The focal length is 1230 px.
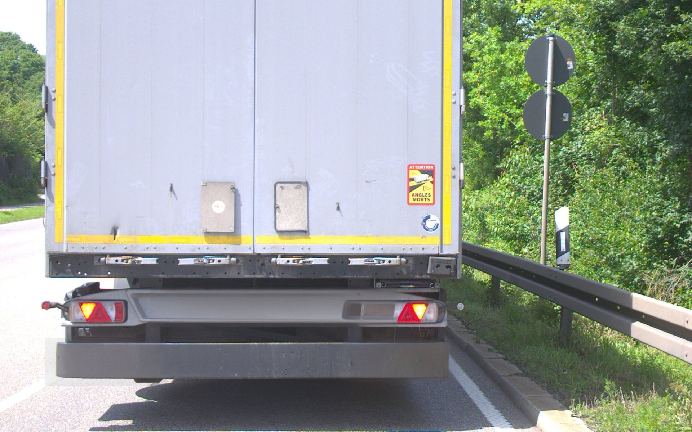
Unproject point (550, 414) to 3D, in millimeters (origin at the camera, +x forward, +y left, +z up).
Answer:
(7952, -1331, -1301)

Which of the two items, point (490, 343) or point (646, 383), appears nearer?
point (646, 383)

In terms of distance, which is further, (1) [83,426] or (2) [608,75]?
(2) [608,75]

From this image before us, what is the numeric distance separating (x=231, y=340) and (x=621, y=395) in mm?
2689

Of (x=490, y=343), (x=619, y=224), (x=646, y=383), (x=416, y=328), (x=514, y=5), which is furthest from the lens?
(x=514, y=5)

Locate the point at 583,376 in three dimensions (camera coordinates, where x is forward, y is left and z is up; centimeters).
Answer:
(917, -178, -122)

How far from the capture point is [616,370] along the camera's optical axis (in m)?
9.94

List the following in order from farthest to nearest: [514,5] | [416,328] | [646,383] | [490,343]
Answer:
[514,5]
[490,343]
[646,383]
[416,328]

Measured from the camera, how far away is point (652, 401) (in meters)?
8.41

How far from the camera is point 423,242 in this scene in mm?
7504

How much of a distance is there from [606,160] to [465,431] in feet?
43.2

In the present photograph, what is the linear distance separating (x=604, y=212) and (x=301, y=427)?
11.8m

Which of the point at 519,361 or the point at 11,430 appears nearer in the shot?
the point at 11,430

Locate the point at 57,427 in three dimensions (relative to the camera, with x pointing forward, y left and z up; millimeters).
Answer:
(7857, 1824, -1369)

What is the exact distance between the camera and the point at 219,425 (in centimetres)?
788

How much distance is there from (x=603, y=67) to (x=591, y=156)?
155 cm

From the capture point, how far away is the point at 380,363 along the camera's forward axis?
299 inches

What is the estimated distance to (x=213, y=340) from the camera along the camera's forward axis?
8.54 metres

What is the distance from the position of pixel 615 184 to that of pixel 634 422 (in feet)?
42.4

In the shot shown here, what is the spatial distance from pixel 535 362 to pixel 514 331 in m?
1.73

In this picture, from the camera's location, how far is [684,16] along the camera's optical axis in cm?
1410

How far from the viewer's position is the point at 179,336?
839cm

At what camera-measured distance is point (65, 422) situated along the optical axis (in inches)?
316
